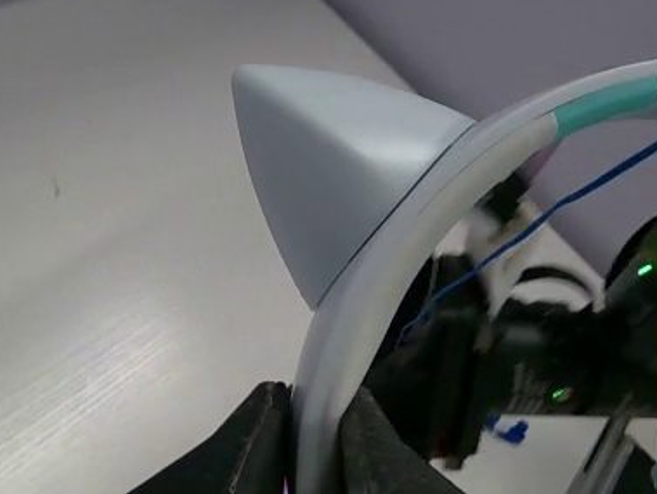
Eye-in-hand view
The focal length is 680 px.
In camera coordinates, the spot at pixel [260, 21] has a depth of 810 mm.
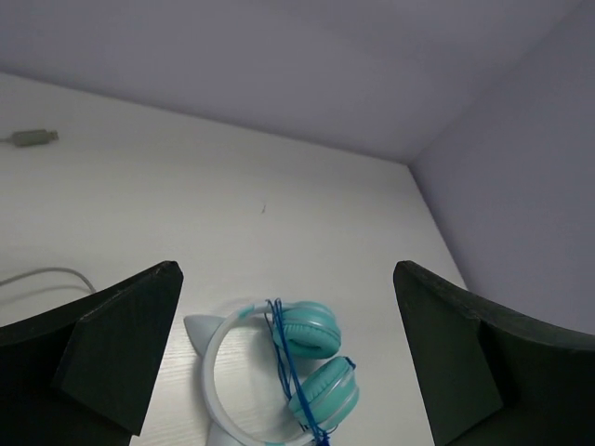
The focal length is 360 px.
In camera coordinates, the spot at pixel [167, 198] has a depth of 519 mm.
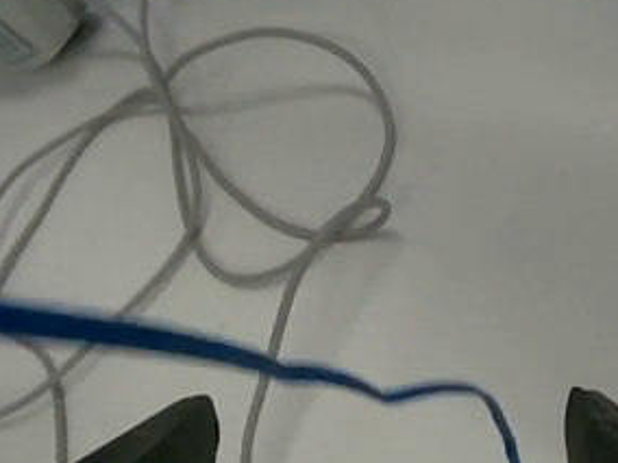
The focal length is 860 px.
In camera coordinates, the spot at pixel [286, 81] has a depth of 403 mm.
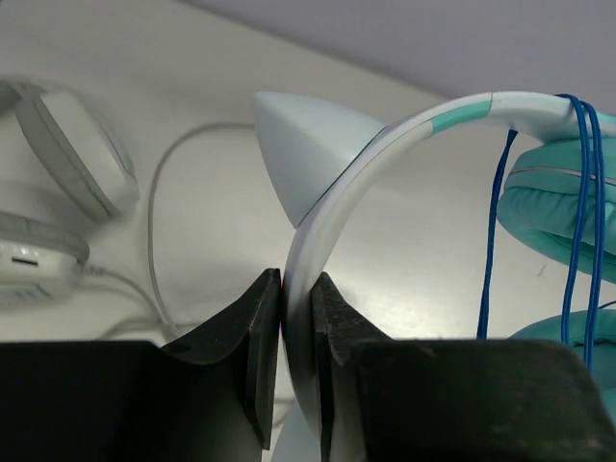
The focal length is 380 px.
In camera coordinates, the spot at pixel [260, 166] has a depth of 394 mm.
